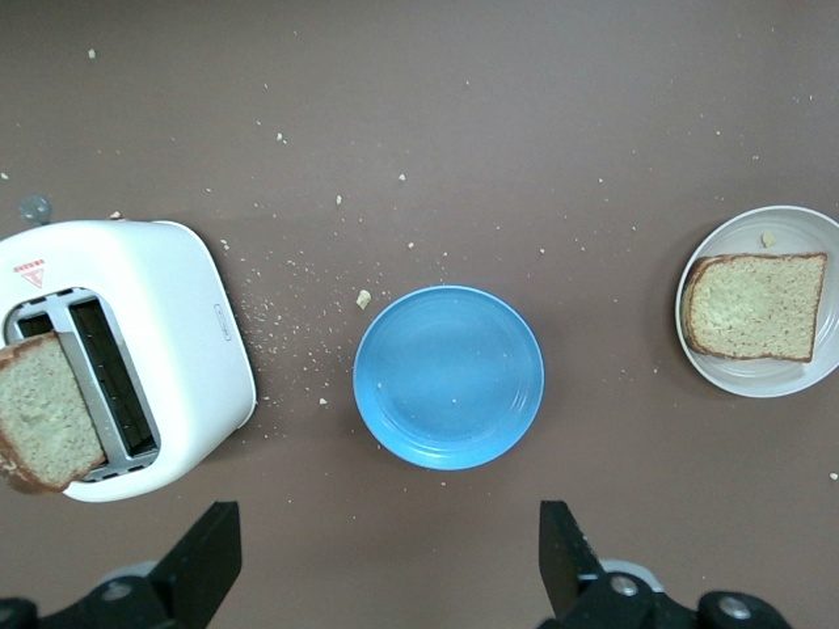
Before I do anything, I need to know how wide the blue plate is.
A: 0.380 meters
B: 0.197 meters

B

